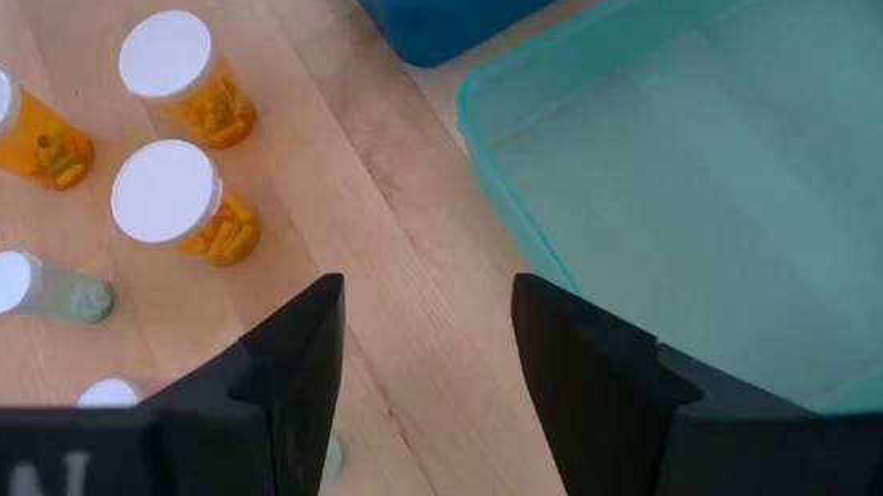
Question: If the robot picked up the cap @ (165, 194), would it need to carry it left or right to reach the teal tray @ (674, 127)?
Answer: right

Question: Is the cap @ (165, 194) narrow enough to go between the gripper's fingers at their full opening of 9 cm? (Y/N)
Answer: Y

